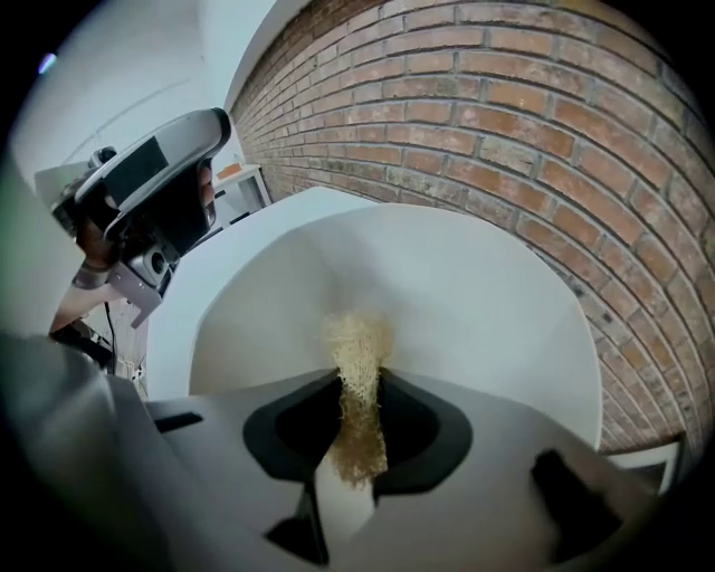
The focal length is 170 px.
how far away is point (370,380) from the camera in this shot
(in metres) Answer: ~0.097 metres.
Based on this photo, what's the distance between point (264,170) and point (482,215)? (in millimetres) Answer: ~1801 millimetres.
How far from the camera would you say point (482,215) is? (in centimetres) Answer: ~32.5 centimetres.
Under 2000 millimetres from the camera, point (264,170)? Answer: Yes.
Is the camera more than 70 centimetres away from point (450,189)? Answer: No.
